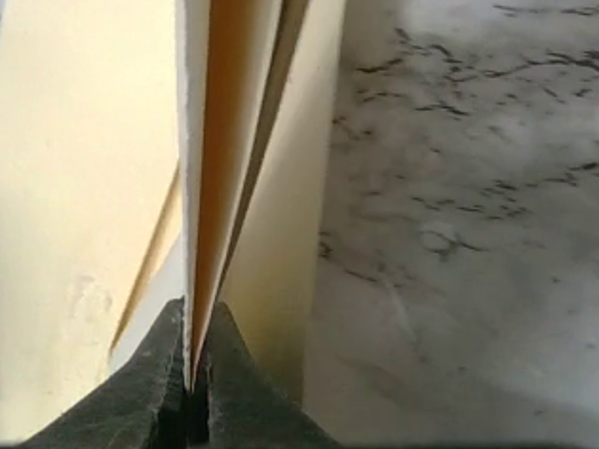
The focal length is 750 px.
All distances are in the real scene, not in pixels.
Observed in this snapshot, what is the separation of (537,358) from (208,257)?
0.072 m

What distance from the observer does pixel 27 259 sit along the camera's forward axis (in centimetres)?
22.2

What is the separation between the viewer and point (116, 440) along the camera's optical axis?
3.17 inches

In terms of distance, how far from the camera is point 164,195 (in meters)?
0.190

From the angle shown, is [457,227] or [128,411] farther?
[457,227]

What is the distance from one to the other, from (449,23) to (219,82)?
7.3 cm

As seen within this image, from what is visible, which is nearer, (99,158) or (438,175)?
(438,175)

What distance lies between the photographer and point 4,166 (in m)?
0.228

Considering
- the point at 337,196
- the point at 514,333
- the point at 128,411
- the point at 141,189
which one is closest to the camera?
the point at 128,411

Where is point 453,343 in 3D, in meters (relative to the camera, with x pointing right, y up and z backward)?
(0.030, -0.024, -0.151)

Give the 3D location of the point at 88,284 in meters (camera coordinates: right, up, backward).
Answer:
(-0.060, -0.017, -0.207)

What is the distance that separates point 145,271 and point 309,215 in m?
0.053

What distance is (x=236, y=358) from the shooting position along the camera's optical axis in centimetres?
11.1

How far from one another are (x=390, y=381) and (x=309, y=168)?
49mm

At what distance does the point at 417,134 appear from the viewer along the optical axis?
0.155 metres

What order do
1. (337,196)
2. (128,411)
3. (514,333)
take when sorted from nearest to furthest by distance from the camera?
1. (128,411)
2. (514,333)
3. (337,196)

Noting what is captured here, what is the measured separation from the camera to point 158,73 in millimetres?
193

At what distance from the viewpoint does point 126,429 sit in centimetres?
8.4

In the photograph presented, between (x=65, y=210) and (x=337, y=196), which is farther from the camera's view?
(x=65, y=210)

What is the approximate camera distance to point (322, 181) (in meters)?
0.166

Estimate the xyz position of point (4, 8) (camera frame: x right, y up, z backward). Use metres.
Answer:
(-0.093, 0.069, -0.228)

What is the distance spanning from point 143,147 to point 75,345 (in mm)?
62

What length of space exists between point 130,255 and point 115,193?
18mm
